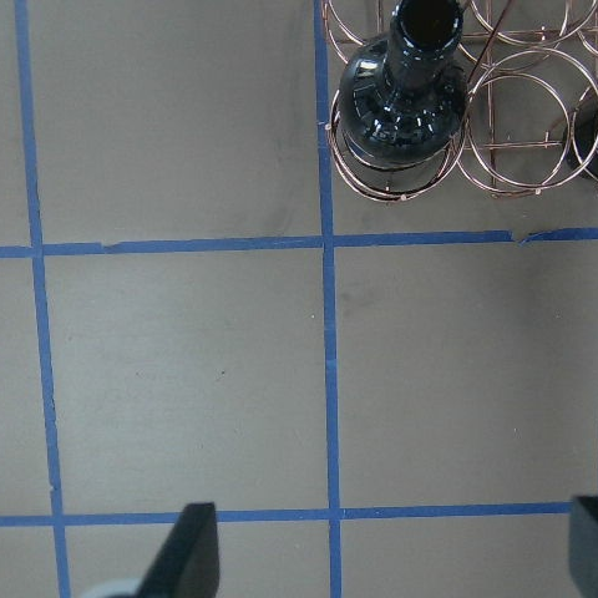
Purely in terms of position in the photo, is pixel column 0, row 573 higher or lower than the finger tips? lower
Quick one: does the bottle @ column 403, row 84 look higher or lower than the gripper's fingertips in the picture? higher
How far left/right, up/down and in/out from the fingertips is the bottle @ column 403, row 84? right 1.4 cm, up 14.8 cm, forward 12.2 cm
